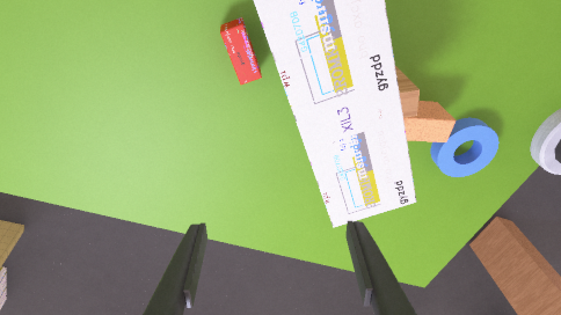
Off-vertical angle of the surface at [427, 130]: 90°
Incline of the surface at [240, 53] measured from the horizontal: 0°
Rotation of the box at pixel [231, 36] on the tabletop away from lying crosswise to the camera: 73°
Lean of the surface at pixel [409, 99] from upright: 89°
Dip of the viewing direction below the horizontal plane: 57°
